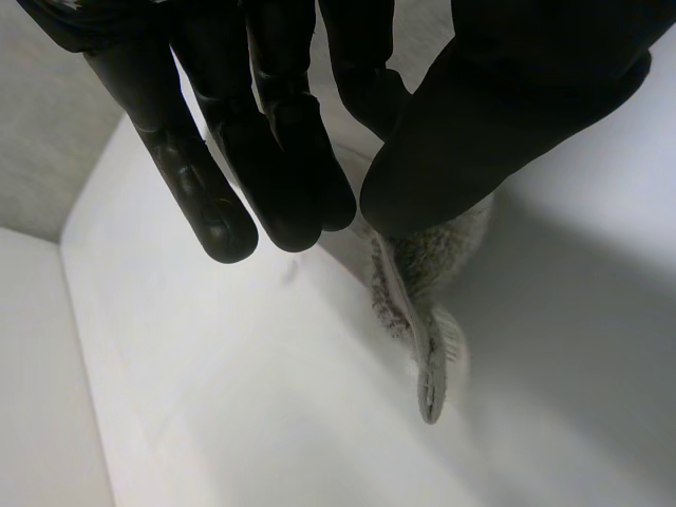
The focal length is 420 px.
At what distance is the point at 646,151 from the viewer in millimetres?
164

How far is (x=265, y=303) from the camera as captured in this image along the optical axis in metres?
0.290

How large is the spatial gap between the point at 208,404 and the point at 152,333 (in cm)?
12.5

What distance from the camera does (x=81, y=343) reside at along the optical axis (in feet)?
1.675

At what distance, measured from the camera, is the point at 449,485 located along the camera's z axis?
17.8 cm

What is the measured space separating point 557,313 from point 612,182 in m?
0.058

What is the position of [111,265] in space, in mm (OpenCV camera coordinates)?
(-282, 11, 512)

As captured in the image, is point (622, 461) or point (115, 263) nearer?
point (622, 461)

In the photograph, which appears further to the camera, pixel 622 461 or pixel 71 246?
pixel 71 246

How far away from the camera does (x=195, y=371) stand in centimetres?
32.4

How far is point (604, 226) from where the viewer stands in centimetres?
16.6

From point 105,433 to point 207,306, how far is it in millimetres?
191

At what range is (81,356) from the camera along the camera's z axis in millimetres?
496

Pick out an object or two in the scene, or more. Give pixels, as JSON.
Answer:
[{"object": "cloth", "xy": [423, 286]}]

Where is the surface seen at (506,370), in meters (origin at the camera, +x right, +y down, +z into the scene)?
(0.071, 0.048, 0.174)

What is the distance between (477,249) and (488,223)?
1.3 centimetres

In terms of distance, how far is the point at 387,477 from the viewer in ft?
0.647

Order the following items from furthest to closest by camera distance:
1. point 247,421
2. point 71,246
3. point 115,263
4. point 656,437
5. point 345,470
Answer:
point 71,246 > point 115,263 > point 247,421 > point 345,470 > point 656,437
